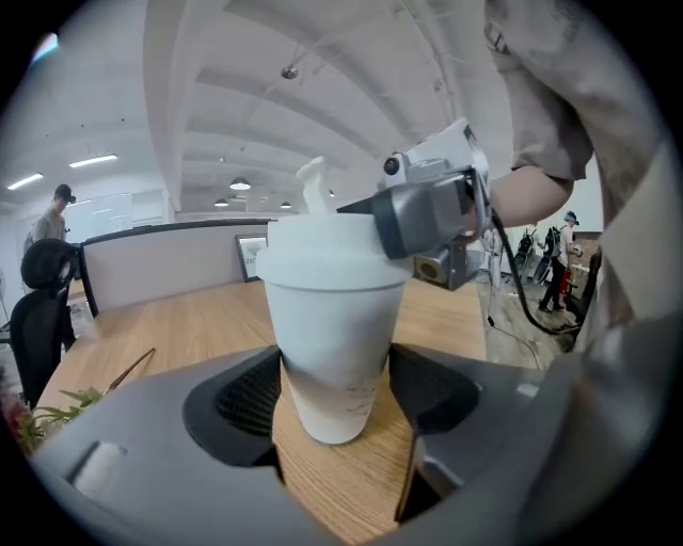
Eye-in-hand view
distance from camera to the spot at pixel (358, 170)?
about 568 cm
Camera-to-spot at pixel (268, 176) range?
about 553 cm
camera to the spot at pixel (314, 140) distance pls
about 386 cm
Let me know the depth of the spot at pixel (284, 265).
about 6 cm
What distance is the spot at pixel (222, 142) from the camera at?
about 306 cm
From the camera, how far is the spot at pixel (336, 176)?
about 615 cm
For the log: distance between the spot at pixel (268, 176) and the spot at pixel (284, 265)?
about 718 cm
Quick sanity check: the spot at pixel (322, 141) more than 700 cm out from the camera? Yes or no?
no
